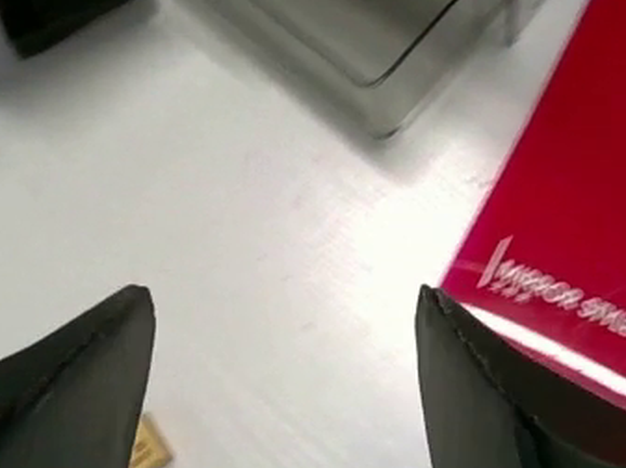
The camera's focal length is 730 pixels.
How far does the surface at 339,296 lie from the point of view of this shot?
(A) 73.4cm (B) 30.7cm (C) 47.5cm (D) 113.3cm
B
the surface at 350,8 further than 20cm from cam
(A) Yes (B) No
A
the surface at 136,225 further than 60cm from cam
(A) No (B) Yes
A
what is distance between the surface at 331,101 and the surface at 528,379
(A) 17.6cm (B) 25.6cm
B
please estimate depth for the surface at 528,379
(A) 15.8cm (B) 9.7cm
B
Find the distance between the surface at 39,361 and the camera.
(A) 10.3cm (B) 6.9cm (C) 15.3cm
A
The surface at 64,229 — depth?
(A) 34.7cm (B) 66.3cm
A
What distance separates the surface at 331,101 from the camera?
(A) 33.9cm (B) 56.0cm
A
